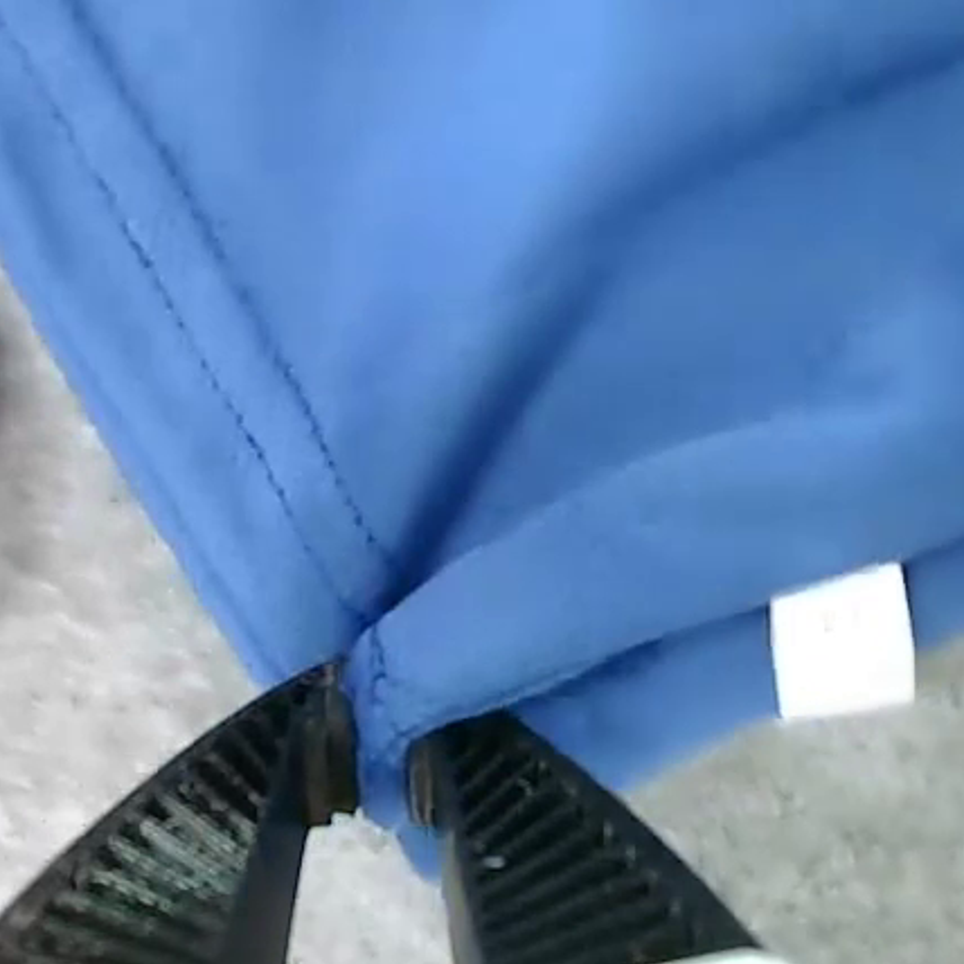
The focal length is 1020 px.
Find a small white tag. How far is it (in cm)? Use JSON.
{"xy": [841, 640], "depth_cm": 11.8}
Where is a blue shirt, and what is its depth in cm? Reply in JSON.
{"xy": [627, 336], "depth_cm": 11.2}
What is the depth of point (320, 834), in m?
0.143
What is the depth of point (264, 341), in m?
0.119
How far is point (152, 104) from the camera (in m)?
0.113
